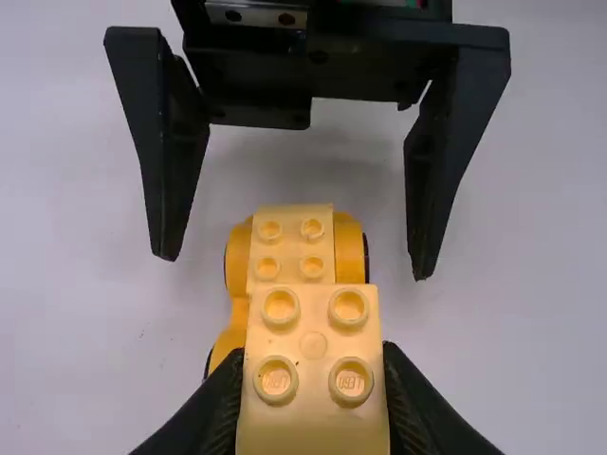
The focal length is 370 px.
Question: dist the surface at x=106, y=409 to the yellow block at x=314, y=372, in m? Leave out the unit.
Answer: 0.113

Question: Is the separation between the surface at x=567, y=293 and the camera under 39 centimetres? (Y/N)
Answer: Y

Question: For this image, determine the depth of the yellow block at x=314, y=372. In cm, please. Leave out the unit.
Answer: 8.3

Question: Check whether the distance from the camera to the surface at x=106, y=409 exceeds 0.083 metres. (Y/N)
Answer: Y

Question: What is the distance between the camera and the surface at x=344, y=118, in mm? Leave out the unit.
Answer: 237

